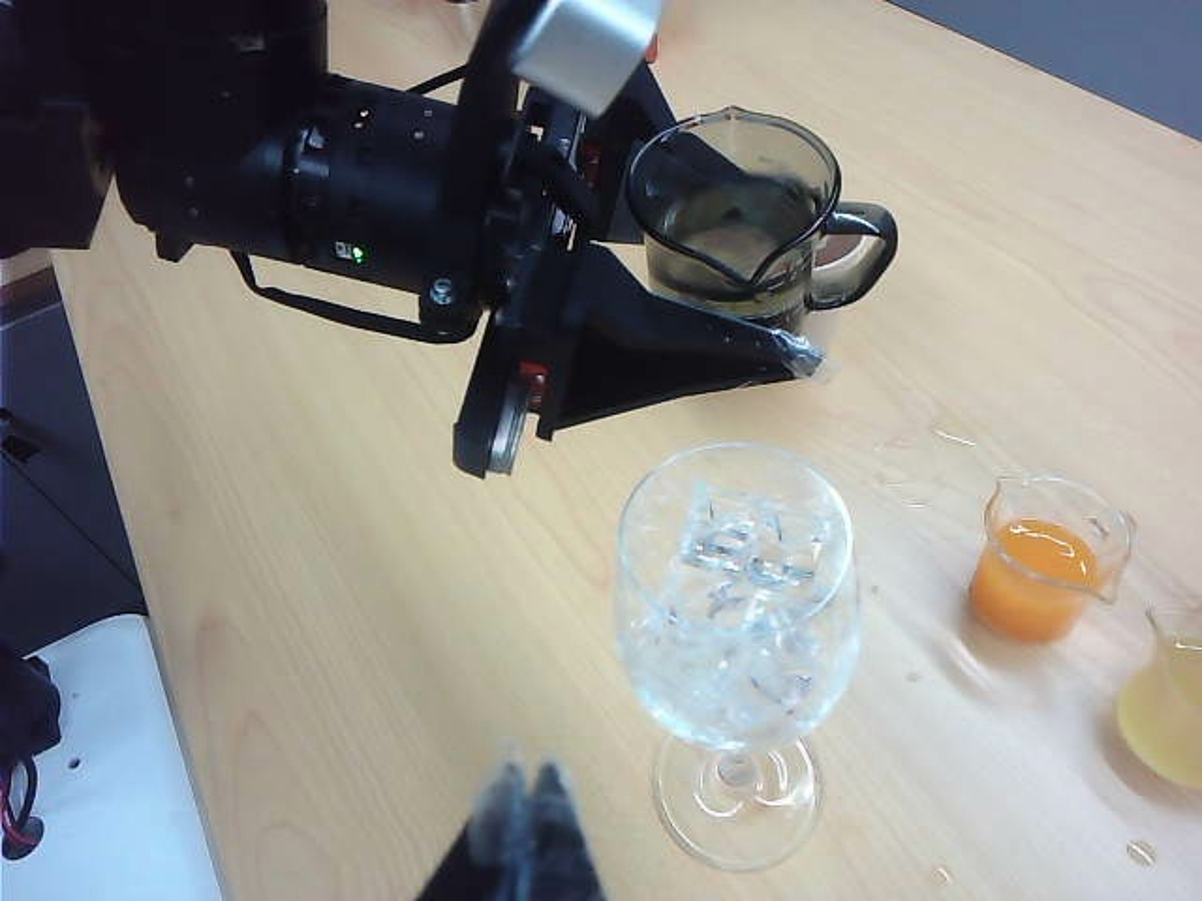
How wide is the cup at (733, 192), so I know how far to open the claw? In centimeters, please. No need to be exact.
6

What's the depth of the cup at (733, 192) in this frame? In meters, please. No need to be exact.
0.25

